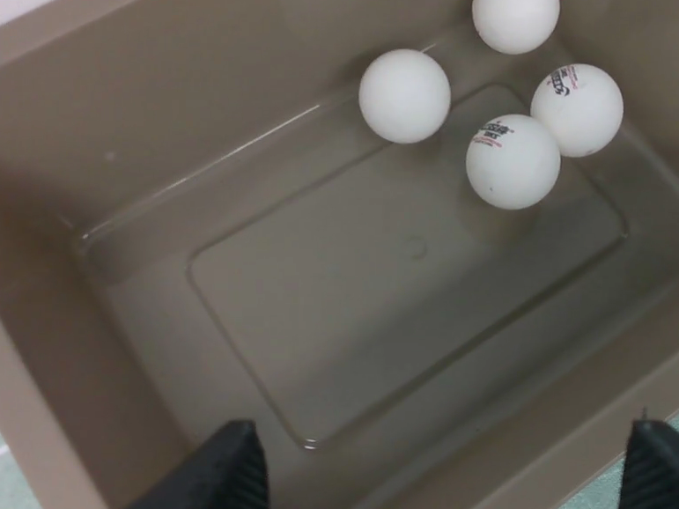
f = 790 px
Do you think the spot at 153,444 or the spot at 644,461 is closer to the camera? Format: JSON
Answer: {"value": "spot at 644,461"}
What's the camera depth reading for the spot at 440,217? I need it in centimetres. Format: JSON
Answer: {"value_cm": 34.8}
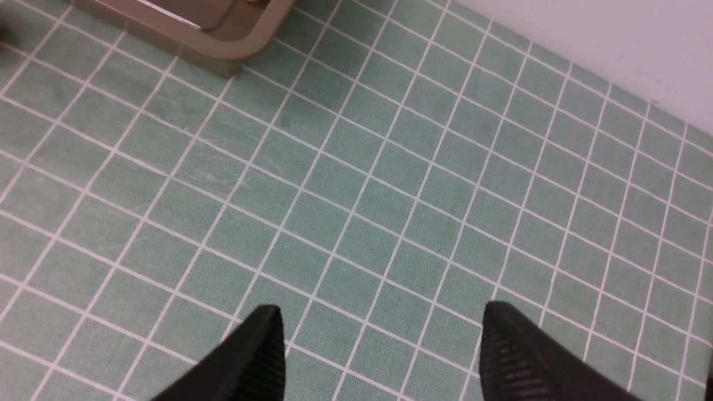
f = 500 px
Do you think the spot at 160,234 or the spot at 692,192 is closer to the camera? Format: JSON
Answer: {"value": "spot at 160,234"}
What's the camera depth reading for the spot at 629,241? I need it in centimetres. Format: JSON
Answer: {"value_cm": 48.6}
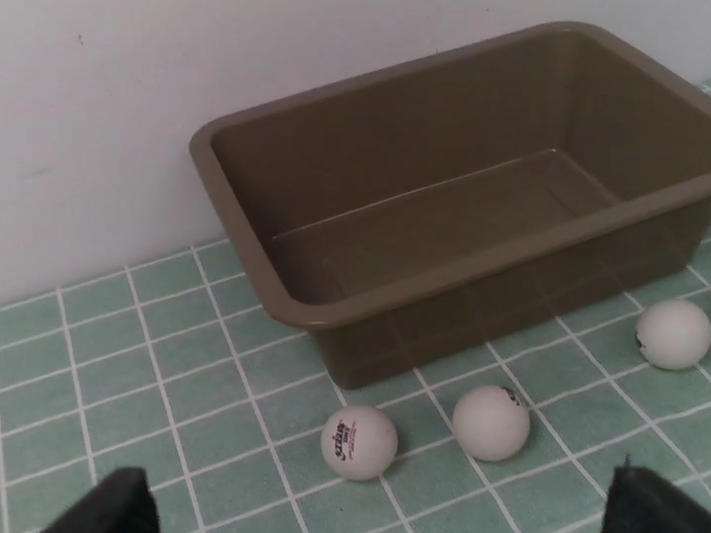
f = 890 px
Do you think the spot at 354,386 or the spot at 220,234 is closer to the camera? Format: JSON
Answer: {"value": "spot at 354,386"}
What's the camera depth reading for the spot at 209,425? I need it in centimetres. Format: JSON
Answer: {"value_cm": 50.7}
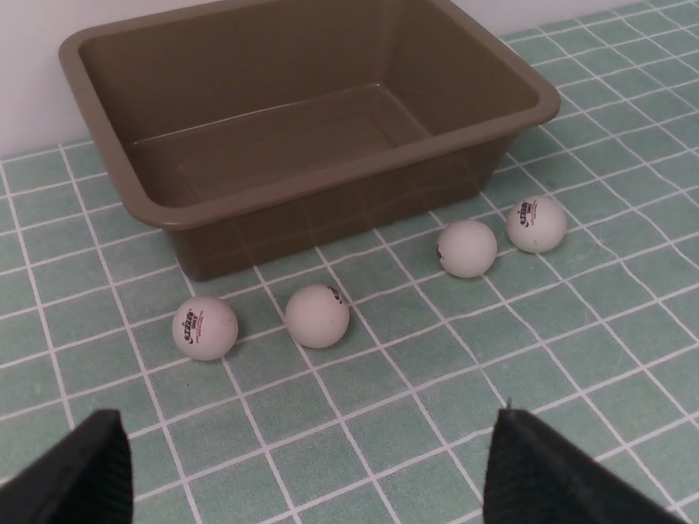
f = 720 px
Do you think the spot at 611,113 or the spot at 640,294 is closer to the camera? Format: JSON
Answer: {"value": "spot at 640,294"}
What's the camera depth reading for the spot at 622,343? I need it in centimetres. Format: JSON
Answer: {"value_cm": 47.9}
